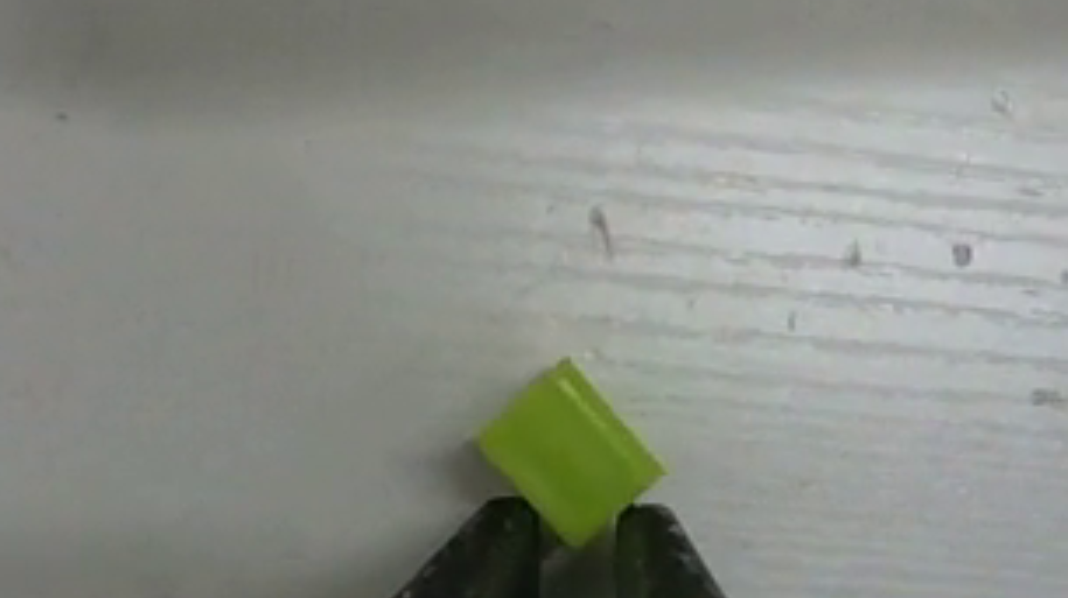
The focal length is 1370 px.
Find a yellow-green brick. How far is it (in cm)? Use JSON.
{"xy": [558, 442], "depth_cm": 14.7}
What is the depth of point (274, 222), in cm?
15.2
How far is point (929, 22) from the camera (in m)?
0.17
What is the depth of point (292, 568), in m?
0.15
